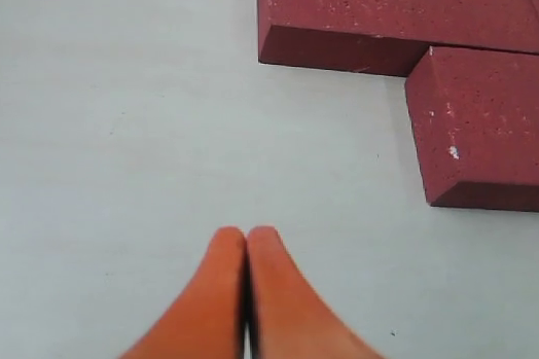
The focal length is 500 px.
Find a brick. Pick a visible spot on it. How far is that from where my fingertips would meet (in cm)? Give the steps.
Where the fingertips would meet: pixel (247, 267), depth ~ 12.0 cm
Brick: pixel (490, 111), depth ~ 38.1 cm
Ahead = object depth - fingertip depth = 38.1 - 12.0 = 26.1 cm
Right of the fingertips ~ 18.5 cm
Down from the fingertips ~ -4.7 cm
Straight-line distance = sqrt(ahead**2 + right**2 + down**2) = sqrt(26.1**2 + 18.5**2 + (-4.7)**2) = 32.3 cm
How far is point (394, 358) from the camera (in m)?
0.329
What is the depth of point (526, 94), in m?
0.396
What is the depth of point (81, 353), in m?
0.303
